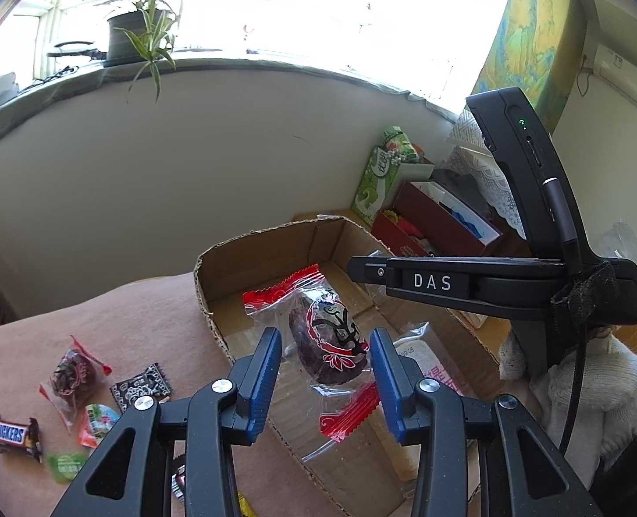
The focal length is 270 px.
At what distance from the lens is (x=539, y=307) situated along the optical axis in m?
0.07

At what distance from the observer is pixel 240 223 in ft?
2.38

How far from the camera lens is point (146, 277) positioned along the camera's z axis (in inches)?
25.60

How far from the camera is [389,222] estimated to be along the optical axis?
0.77m

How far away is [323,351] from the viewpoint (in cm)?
10.4

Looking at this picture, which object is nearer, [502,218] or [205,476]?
[205,476]

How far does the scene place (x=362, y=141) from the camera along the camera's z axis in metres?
0.74

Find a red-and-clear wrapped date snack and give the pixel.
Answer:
[327,342]

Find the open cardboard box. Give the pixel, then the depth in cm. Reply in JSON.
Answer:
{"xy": [261, 255], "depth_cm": 24.8}

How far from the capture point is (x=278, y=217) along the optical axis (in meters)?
0.79

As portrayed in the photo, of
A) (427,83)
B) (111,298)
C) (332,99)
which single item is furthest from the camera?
(427,83)

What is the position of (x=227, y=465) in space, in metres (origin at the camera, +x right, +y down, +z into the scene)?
(-0.023, 0.050, 0.048)

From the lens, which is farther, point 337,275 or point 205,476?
point 337,275

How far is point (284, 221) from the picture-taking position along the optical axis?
81.1 centimetres

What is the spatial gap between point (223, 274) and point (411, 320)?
18.2 centimetres

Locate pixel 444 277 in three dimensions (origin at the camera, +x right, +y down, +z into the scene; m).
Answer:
(0.047, 0.007, 0.093)

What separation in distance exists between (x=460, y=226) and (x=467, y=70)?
1627 mm

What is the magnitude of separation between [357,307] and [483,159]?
103.8cm

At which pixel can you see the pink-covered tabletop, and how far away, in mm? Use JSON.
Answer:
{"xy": [134, 325], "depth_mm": 199}

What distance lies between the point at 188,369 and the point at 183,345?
2.3 centimetres
